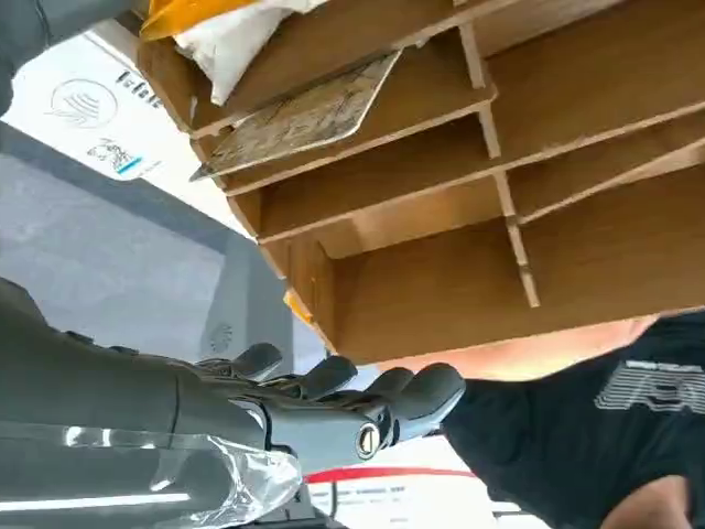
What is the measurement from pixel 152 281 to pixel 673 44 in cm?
235.4

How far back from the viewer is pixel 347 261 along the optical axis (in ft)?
0.886

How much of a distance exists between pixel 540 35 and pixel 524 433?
638 mm

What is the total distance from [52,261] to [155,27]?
2.202 metres

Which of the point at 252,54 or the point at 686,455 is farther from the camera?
the point at 686,455

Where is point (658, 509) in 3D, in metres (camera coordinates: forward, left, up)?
(0.688, -0.424, -0.342)

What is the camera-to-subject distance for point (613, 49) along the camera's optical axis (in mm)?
176

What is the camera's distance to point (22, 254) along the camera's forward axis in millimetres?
1896

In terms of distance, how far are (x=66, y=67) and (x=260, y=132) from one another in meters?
0.122

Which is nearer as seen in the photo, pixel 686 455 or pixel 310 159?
pixel 310 159

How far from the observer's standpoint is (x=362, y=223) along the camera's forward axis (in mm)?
251

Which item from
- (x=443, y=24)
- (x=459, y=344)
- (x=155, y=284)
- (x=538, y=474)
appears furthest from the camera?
(x=155, y=284)

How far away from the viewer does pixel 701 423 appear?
0.754 m

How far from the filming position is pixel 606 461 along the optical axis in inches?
28.25

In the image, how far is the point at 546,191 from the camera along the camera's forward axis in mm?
188

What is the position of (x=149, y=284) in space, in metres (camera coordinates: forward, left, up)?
(2.283, 1.005, -0.101)

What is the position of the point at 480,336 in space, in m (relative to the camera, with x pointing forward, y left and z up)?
(0.225, -0.059, -0.033)

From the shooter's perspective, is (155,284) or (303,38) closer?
(303,38)

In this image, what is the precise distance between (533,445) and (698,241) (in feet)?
1.886

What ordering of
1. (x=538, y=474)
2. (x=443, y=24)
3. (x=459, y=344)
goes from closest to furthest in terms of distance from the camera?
(x=443, y=24)
(x=459, y=344)
(x=538, y=474)

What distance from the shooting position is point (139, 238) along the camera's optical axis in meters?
1.883

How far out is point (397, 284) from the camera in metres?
0.253

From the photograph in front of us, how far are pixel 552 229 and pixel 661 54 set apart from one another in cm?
8.7
